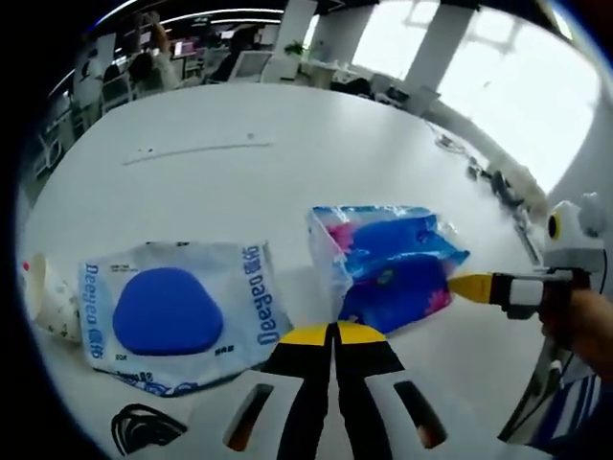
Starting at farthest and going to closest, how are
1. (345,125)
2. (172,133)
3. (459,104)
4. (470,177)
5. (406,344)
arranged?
(459,104)
(470,177)
(345,125)
(172,133)
(406,344)

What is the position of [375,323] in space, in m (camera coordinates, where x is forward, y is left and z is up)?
(0.137, -0.037, -0.064)

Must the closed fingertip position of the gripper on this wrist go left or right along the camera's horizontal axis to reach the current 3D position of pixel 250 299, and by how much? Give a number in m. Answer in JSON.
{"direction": "left", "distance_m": 0.057}

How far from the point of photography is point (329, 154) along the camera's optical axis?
342mm

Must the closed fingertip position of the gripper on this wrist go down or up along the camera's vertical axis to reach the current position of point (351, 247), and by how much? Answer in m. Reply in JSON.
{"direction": "up", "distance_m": 0.042}

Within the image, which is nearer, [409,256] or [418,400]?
[418,400]

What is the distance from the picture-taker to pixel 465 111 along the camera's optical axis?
59.86 inches

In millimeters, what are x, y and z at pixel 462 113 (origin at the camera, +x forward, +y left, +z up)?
(1561, -1503, 1357)

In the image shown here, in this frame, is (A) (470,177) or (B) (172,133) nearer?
(B) (172,133)

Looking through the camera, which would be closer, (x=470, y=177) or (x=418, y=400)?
(x=418, y=400)

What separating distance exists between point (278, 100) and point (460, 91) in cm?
225.4

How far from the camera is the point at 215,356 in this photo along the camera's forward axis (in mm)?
116

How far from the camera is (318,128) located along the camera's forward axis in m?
0.41

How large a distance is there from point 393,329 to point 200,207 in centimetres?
23.4

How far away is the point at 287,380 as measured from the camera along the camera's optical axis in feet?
0.19

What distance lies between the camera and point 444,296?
0.550 feet

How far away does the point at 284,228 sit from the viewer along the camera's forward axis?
0.22 m

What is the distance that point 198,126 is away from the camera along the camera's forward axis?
0.32 m

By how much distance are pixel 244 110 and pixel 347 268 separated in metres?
0.48

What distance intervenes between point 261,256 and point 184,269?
7.3cm

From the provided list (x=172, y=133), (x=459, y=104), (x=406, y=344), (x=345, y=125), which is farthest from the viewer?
(x=459, y=104)

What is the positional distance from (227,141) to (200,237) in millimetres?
210

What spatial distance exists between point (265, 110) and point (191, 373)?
20.81 inches

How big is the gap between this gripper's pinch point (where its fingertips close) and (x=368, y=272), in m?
0.04

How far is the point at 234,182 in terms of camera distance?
240 millimetres

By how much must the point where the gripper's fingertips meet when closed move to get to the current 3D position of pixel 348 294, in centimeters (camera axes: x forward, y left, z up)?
(0.3, -1.7, 1.3)

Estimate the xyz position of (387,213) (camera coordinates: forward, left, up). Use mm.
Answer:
(171, -53, 20)
